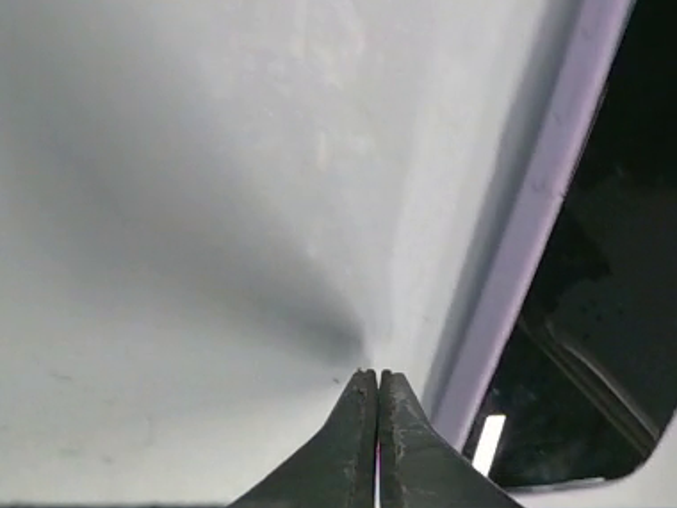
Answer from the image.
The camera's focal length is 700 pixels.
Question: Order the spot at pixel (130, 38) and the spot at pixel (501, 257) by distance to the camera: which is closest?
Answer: The spot at pixel (130, 38)

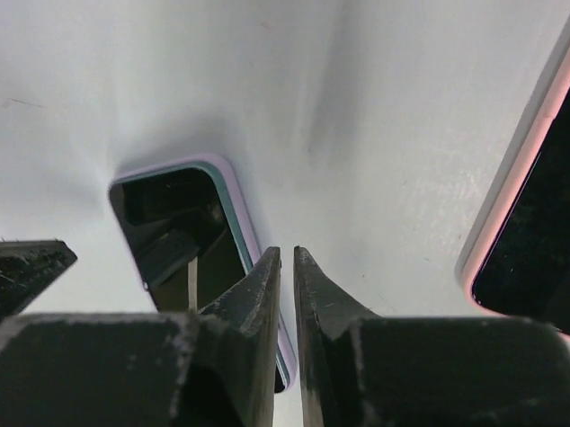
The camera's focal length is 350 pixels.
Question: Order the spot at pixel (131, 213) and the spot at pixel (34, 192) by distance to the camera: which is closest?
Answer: The spot at pixel (131, 213)

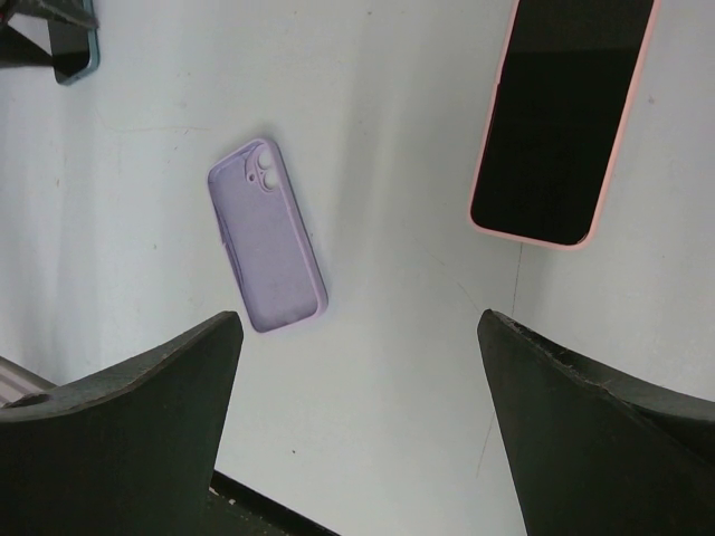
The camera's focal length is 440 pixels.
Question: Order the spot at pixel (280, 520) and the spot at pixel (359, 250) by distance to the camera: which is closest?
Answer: The spot at pixel (359, 250)

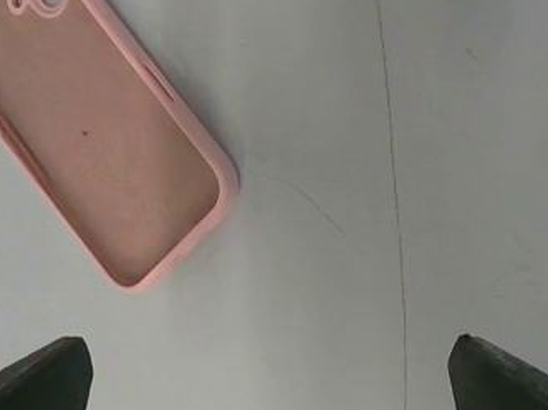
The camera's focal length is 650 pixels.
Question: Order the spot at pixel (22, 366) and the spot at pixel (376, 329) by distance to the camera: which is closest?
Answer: The spot at pixel (22, 366)

